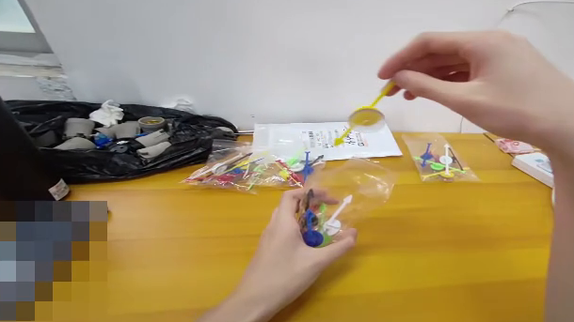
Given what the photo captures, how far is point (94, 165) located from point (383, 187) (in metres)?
0.442

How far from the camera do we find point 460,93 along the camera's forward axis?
0.148 metres

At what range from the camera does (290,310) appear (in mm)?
304

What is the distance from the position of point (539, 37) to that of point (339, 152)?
0.498 metres

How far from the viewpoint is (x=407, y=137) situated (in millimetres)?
562

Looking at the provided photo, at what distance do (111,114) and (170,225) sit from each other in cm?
33.5

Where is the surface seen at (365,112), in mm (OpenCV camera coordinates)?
(59, -48, 215)

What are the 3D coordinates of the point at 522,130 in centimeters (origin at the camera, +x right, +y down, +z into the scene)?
(11.8, -2.0, 12.6)

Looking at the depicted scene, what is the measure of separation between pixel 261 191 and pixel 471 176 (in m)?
0.343

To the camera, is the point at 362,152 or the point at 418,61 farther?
the point at 362,152

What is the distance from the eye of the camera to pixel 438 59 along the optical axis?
0.602 feet

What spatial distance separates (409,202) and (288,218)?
0.613ft

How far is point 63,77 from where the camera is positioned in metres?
0.649

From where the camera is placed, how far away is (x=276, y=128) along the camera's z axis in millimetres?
636

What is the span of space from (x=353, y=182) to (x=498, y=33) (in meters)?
0.214

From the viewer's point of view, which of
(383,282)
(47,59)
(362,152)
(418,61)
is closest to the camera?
(418,61)

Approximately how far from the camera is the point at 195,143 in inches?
21.41

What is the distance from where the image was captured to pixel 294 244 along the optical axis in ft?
0.934

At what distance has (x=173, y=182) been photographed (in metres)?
0.497

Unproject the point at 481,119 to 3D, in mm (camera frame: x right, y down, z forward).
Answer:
(106, -30, 142)

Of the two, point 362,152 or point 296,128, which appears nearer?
point 362,152

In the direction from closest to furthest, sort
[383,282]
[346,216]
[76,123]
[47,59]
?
1. [383,282]
2. [346,216]
3. [76,123]
4. [47,59]
